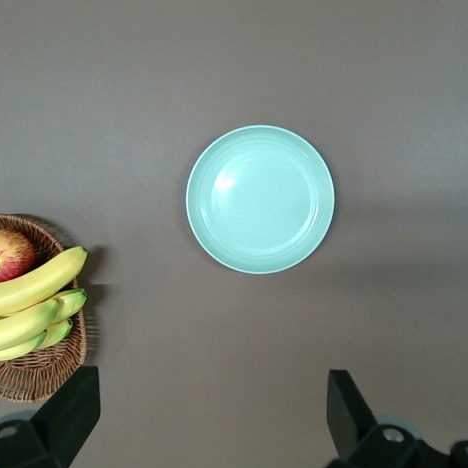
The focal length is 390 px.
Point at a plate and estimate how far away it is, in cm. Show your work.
Position in the image: (260, 198)
Endpoints: (260, 125), (260, 274)
Size in pixels = 274 - 125 = 149 px
Physical size ~ 20.1 cm
Distance from the camera = focal length * physical size / size in pixels = 390 * 20.1 / 149 = 52.6 cm
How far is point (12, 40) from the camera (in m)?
0.521
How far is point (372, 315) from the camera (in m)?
0.563
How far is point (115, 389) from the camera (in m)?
0.595
